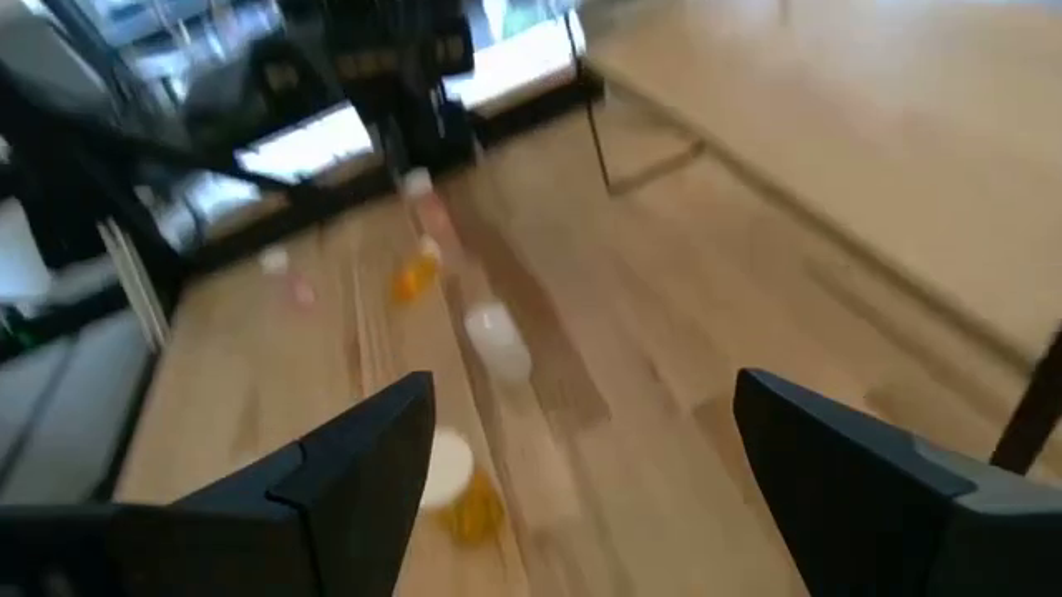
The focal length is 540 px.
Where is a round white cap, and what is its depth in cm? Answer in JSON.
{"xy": [452, 465], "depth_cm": 29.2}
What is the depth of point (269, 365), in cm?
50.6
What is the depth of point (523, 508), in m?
0.33
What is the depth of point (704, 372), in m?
0.37
